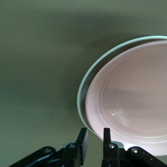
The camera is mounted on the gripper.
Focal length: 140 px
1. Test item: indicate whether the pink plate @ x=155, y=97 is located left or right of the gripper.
Right.
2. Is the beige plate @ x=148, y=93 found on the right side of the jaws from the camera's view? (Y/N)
Y.
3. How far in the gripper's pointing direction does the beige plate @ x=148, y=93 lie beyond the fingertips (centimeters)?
About 6.4 cm.
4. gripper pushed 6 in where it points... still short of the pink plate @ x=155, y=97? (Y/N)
N.
